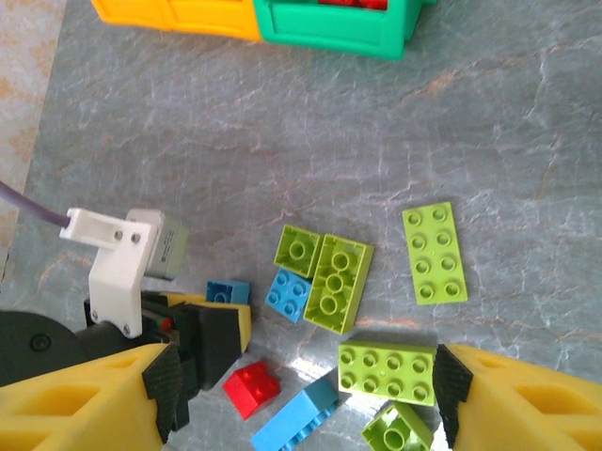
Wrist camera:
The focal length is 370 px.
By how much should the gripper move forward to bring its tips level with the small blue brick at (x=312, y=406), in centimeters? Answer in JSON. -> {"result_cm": 9.9}
